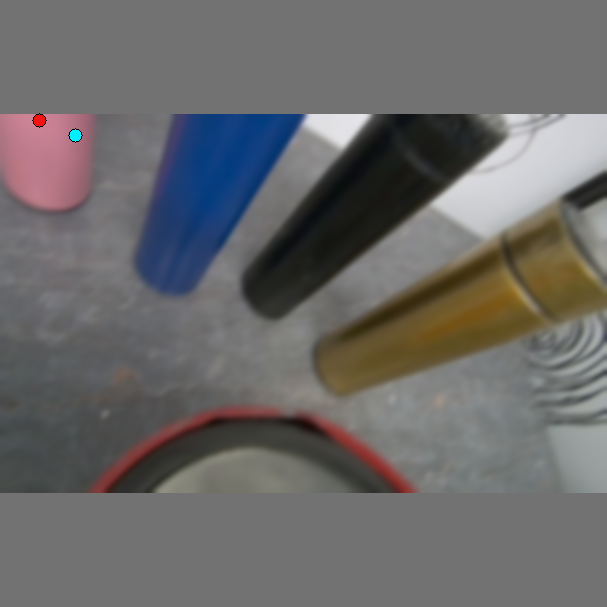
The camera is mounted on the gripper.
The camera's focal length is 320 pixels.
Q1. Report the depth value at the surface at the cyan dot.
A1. 20.1 centimeters

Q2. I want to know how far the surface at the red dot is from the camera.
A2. 18.0 centimeters

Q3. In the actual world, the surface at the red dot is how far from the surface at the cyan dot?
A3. 2.3 centimeters

